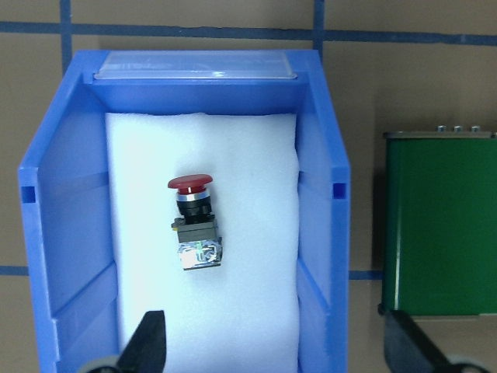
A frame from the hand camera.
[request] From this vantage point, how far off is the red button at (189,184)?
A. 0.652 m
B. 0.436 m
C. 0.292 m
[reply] C.
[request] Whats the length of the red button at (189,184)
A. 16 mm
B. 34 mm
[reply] B.
